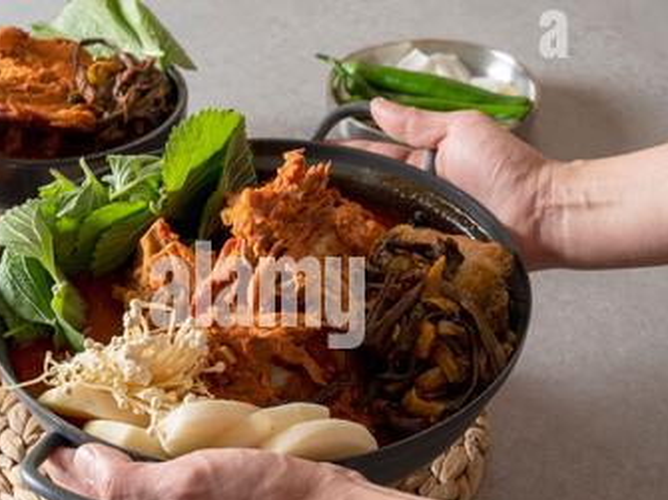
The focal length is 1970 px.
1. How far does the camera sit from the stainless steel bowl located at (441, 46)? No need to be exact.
Approximately 1.4 m.
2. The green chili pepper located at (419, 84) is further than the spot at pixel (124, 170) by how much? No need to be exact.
It's 0.3 m farther away.
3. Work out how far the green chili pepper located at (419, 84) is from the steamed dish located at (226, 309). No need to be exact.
I get 0.4 m.
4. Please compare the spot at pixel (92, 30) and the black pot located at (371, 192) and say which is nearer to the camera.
The black pot located at (371, 192) is nearer.
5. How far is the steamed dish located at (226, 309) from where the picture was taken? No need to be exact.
The depth is 1.0 m.
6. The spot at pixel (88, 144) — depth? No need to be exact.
Approximately 1.2 m.
